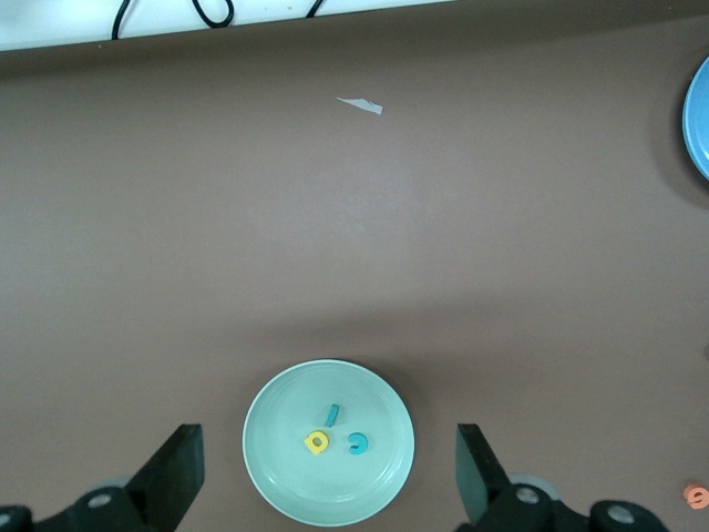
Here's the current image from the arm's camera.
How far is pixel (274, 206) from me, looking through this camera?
I'd estimate 507 mm.

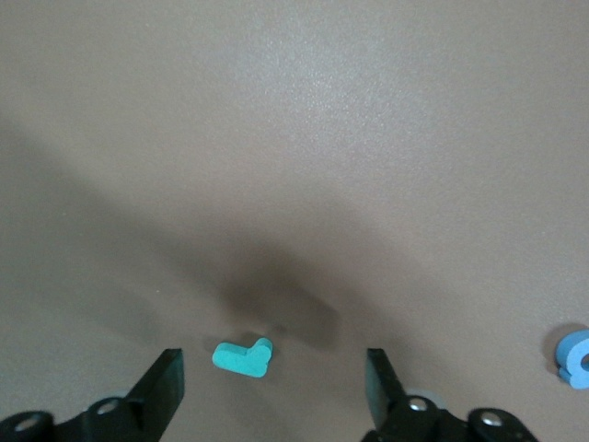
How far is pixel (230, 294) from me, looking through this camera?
I'd estimate 165 mm.

